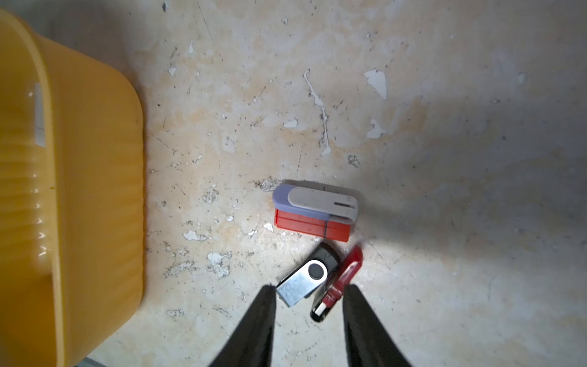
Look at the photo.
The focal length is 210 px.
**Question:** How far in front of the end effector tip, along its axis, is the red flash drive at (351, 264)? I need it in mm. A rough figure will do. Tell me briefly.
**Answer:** About 39 millimetres, forward only.

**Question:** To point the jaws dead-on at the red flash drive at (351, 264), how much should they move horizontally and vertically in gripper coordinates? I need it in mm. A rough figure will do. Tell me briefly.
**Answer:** Go 35 millimetres right and 22 millimetres down.

